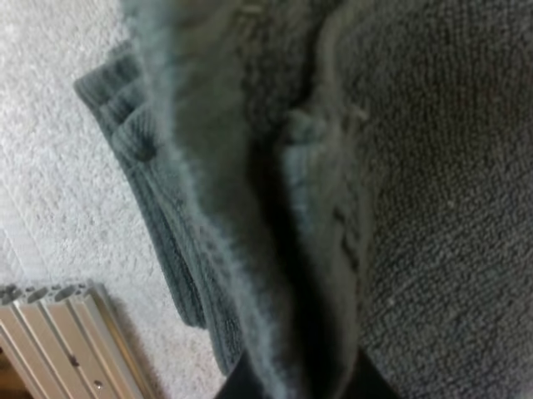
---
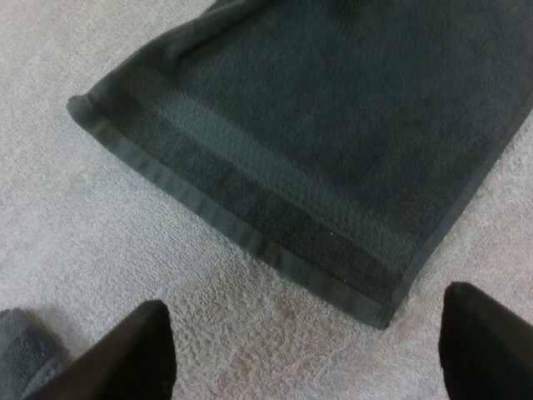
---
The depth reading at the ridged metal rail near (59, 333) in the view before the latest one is 226 millimeters.
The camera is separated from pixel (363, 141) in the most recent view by 332 millimeters.
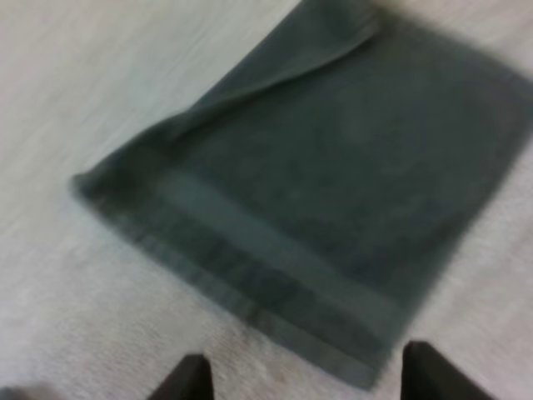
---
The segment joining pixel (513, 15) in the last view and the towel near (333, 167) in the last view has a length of 176 millimeters.
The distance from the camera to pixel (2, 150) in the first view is 203 millimeters.
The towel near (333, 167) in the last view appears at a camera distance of 366 millimeters.
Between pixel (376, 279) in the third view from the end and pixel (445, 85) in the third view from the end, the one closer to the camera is pixel (445, 85) in the third view from the end.
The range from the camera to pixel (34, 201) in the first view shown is 215 millimeters.
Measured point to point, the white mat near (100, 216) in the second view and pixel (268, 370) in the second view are 154 millimeters apart.
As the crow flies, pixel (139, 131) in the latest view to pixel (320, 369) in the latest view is 214 millimeters.
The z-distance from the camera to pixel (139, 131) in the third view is 378 millimeters.
